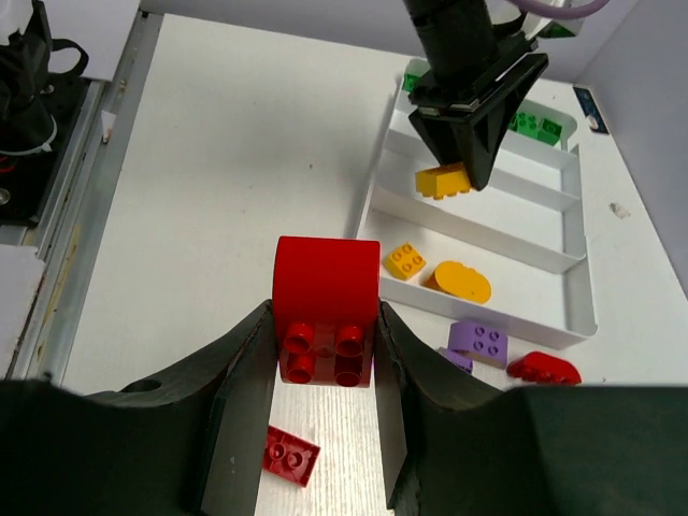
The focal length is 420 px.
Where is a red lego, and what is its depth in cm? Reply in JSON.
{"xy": [326, 282], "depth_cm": 12.4}
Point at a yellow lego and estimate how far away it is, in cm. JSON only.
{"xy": [402, 262], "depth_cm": 44.6}
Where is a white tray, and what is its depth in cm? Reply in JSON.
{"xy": [481, 235], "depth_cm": 48.6}
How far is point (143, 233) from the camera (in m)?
0.423
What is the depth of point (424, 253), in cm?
48.1
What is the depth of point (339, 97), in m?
0.580
